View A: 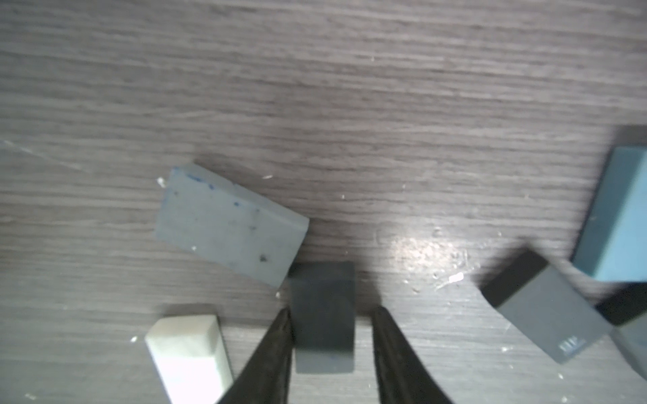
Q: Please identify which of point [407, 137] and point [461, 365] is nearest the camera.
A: point [407, 137]
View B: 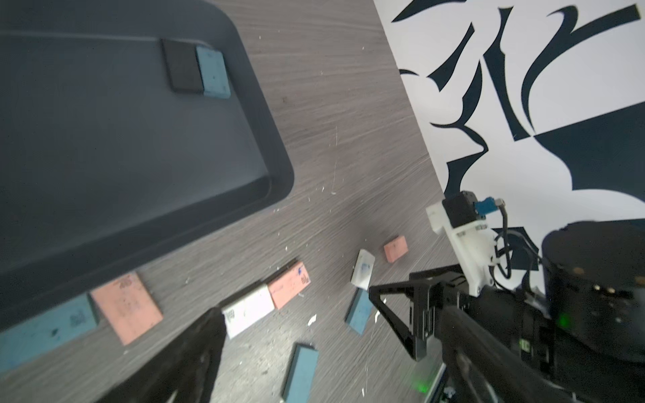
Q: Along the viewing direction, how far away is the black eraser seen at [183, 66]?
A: 21.1 centimetres
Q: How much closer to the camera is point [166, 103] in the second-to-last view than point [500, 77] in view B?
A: 35.4 centimetres
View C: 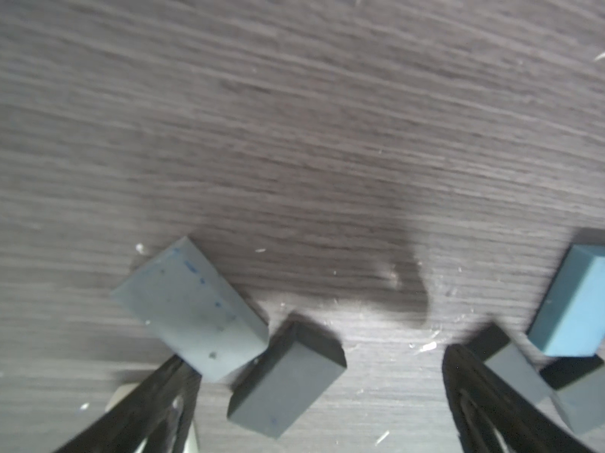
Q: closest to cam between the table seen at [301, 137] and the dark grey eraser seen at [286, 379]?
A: the table
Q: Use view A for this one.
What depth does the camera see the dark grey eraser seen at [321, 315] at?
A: 7.9 centimetres
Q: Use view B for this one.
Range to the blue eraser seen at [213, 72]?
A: 22.9 centimetres
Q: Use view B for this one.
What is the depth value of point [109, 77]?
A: 18.5 centimetres
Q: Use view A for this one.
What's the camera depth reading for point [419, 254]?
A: 8.5 centimetres
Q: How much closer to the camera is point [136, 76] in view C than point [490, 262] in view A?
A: 2.3 centimetres
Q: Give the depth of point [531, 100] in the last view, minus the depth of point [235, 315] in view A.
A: -2.3 centimetres
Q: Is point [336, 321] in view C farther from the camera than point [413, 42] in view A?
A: yes
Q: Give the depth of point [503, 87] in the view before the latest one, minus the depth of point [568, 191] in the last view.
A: 34.2 centimetres
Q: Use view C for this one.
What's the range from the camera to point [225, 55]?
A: 6.2 centimetres
